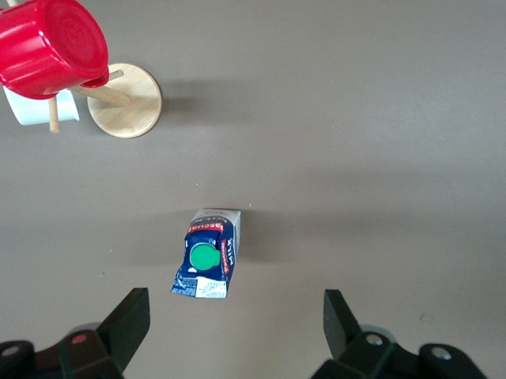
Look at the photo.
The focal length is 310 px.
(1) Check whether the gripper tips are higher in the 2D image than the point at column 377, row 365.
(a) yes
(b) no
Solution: a
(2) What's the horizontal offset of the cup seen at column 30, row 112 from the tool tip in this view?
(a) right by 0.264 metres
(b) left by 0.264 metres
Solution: b
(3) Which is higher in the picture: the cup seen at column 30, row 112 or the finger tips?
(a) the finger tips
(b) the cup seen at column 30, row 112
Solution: b
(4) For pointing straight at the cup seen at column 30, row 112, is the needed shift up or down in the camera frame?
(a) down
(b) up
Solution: b
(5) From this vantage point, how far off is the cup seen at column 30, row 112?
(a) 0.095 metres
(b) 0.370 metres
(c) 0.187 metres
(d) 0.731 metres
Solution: b
